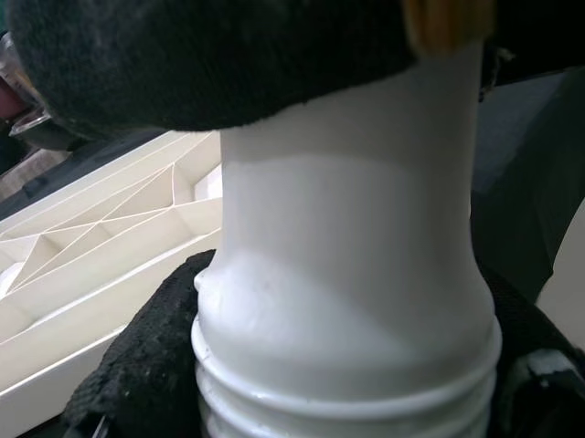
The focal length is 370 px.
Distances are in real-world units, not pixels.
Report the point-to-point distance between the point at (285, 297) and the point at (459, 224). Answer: 3.1 centimetres.
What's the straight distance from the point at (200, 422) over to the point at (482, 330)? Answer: 4.9 centimetres.
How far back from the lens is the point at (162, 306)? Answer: 6.7 centimetres.
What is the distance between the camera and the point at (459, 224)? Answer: 6.1 centimetres.
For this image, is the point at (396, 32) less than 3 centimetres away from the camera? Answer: No.
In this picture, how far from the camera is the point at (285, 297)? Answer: 5.6 centimetres.
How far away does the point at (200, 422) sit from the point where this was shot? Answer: 6.3 centimetres.
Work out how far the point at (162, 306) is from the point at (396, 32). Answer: 5.8 centimetres.
